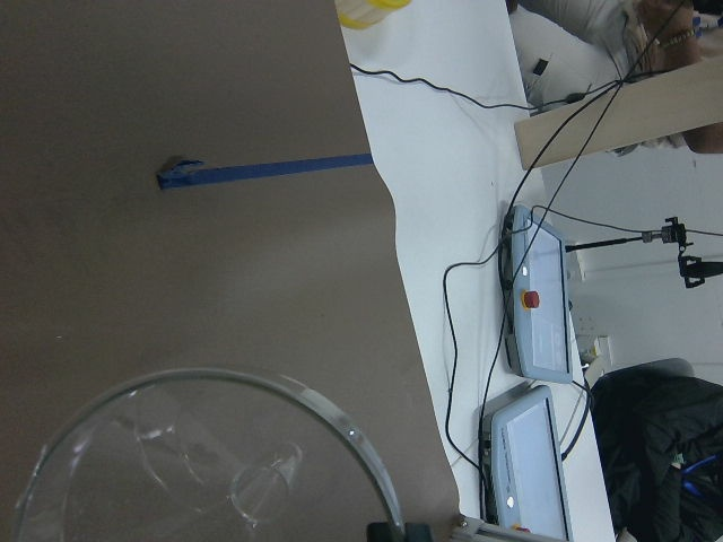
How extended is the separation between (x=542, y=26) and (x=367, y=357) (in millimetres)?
990

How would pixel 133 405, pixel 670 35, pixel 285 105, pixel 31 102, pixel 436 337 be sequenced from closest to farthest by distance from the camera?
pixel 133 405 → pixel 31 102 → pixel 285 105 → pixel 436 337 → pixel 670 35

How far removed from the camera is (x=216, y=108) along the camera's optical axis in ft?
1.226

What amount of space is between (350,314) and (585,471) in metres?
0.848

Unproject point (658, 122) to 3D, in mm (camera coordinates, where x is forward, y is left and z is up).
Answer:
(876, -497, 253)

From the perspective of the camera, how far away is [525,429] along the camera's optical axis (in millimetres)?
837

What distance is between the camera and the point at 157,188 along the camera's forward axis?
33.3cm

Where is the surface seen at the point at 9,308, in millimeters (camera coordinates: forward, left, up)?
(264, 178, -18)

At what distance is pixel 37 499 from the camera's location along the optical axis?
0.192 meters

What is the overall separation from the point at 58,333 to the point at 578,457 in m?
1.026

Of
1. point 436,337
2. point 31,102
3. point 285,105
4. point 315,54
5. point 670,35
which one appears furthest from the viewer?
point 670,35

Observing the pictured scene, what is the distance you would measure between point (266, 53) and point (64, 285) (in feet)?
0.786

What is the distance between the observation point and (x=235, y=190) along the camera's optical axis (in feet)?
1.238

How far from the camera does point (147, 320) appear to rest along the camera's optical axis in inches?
12.46

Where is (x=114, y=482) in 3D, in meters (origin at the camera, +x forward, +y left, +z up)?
(0.204, 0.096, -0.082)

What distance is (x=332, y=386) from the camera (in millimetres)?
424

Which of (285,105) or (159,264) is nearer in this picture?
(159,264)

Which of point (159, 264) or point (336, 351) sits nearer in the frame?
point (159, 264)

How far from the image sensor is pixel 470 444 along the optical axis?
30.19 inches

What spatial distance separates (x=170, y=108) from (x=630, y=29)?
4.333ft

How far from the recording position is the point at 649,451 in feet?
4.258

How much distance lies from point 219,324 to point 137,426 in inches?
5.62
